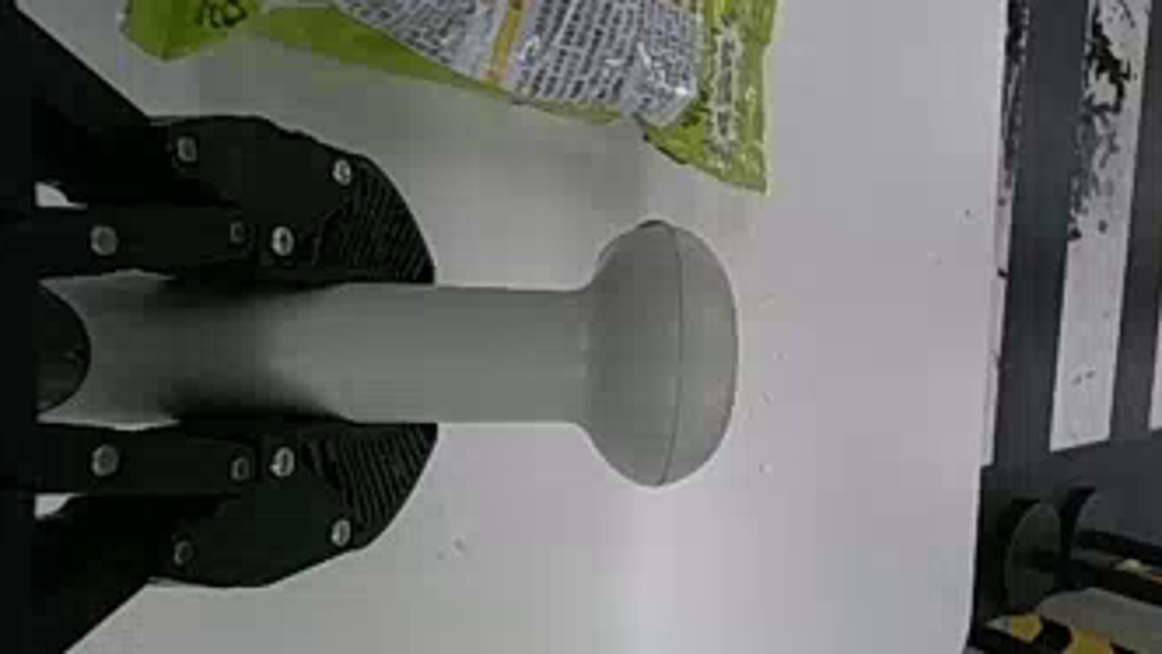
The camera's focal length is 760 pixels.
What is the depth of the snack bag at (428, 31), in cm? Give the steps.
Actual span ≈ 21.8 cm
Endpoints: (131, 6), (759, 60)
Span in the image = √((759 - 131)² + (60 - 6)²) = 630 px
Depth = focal length × actual span / span in the image = 760 × 21.8 / 630 = 26.3 cm
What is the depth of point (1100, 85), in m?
2.19
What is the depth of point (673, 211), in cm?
34.5
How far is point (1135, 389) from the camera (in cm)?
256.5
